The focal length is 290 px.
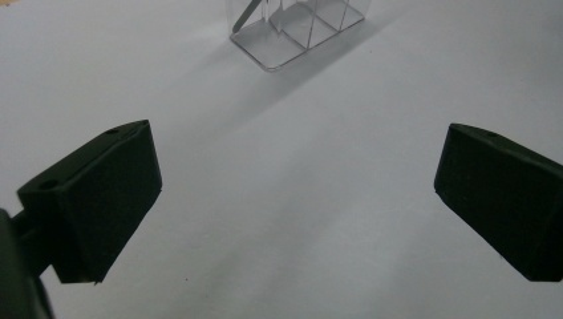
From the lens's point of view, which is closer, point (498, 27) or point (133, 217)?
point (133, 217)

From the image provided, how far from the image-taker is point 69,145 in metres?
0.188

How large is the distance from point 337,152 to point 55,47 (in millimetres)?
242

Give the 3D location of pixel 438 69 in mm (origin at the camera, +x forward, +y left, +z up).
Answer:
(253, -139, 79)

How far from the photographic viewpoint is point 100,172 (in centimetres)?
6.5

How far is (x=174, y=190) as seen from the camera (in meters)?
0.178

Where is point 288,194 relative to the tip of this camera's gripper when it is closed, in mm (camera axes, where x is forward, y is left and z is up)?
(75, 0, -27)

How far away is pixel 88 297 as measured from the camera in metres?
0.146

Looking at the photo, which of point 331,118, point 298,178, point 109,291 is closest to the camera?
point 109,291

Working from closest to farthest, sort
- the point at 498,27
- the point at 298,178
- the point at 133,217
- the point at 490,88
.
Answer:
the point at 133,217 < the point at 298,178 < the point at 490,88 < the point at 498,27

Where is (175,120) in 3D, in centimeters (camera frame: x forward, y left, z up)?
(20.6, 7.6, 2.8)

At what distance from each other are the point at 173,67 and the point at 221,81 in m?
0.042

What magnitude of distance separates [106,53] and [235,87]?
11.1 cm

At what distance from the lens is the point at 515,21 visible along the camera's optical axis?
298mm

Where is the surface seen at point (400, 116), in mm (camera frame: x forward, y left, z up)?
(223, -92, 34)

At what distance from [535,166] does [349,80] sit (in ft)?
0.618

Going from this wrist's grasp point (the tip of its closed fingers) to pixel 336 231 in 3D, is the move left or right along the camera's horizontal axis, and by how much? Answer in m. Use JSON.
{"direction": "right", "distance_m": 0.028}

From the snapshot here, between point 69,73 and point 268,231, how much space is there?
0.196 metres

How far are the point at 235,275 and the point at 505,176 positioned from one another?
0.131 m

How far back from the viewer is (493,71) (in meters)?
0.257

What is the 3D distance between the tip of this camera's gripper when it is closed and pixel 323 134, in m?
0.105

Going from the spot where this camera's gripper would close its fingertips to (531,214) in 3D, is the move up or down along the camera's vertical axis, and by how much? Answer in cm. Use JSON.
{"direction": "down", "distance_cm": 1.7}

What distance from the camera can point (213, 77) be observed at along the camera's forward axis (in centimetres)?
22.9

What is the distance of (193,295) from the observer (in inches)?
5.89

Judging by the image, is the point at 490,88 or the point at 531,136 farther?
the point at 490,88

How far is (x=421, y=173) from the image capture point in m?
0.198
